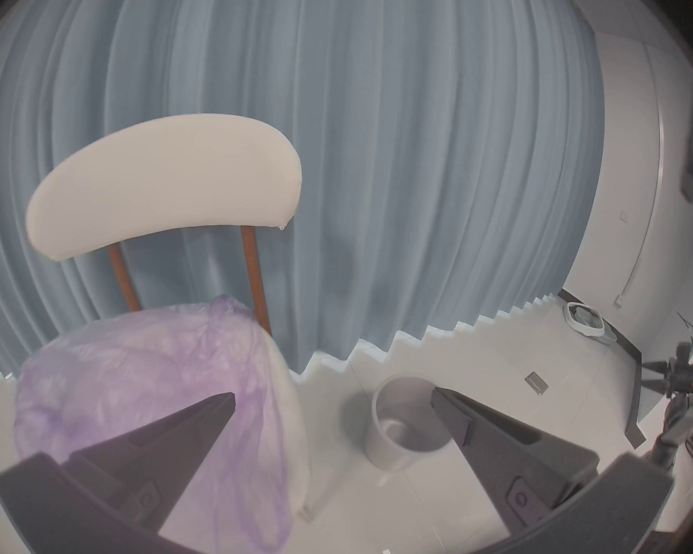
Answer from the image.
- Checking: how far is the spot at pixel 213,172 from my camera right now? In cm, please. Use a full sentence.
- The spot at pixel 213,172 sits 28.1 cm from the camera.
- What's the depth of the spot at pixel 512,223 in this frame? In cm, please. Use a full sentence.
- The spot at pixel 512,223 sits 86.8 cm from the camera.
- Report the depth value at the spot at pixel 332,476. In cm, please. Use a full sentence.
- The distance between the lens and the spot at pixel 332,476 is 45.0 cm.
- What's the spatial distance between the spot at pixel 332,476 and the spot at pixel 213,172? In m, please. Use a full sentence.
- The Euclidean distance from the spot at pixel 332,476 to the spot at pixel 213,172 measures 0.768 m.
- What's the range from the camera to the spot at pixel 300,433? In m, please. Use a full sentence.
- Measured from the camera, the spot at pixel 300,433 is 0.219 m away.
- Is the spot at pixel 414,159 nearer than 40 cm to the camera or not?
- No
